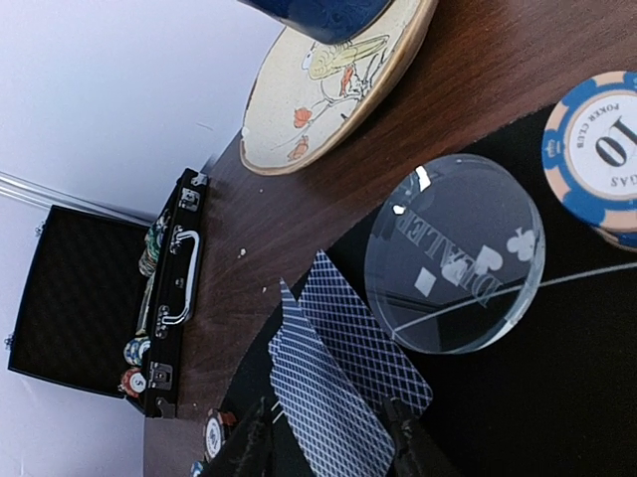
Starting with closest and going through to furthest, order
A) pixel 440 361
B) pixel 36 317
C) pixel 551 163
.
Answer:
pixel 551 163 → pixel 440 361 → pixel 36 317

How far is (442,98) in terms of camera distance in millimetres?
124

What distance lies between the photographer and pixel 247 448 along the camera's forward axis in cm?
6.6

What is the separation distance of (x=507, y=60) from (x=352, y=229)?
9.4 centimetres

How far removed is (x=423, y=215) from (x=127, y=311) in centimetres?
52.3

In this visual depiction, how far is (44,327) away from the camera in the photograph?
0.391 m

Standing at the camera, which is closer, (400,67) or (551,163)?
(551,163)

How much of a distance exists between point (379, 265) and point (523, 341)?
0.054 metres

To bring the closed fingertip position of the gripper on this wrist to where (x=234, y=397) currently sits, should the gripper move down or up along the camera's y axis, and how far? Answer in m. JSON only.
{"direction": "down", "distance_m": 0.046}

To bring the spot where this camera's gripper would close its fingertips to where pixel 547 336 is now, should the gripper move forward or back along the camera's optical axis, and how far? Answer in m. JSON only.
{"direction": "back", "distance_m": 0.025}

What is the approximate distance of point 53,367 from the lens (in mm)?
377

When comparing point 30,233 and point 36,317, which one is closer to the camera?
point 36,317

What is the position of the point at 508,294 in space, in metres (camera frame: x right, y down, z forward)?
(0.046, 0.015, 0.075)

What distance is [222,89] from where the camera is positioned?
329mm

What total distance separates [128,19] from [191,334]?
30.9 centimetres

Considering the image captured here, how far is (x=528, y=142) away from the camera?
0.085 metres

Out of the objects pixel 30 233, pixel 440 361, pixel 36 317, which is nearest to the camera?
pixel 440 361

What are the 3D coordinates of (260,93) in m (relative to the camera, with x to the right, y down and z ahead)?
(-0.052, -0.116, 0.256)

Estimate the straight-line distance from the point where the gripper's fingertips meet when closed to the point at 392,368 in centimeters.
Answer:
2.6

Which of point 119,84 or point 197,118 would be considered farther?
point 197,118

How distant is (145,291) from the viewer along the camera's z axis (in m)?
0.468

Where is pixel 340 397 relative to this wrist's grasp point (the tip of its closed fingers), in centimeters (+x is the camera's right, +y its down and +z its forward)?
(0.5, 0.5, 2.1)

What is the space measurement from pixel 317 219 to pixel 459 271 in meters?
0.098

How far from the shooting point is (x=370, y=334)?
0.114 m

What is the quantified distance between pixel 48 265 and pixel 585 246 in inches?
24.89

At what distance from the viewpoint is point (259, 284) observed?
20.8 centimetres

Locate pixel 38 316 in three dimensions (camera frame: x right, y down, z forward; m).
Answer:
(-0.452, 0.128, 0.391)
